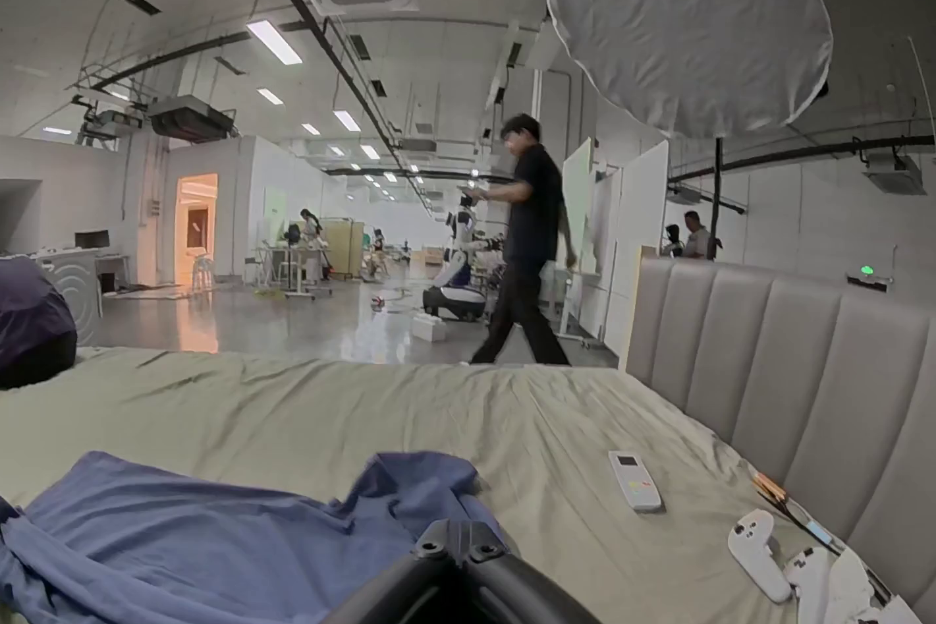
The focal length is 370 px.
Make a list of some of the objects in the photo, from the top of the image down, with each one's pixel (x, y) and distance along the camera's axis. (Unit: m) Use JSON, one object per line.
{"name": "ceiling air conditioner", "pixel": [188, 118], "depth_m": 4.291}
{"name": "white remote control", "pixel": [637, 487], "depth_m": 0.469}
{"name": "white game controller", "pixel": [749, 539], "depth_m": 0.334}

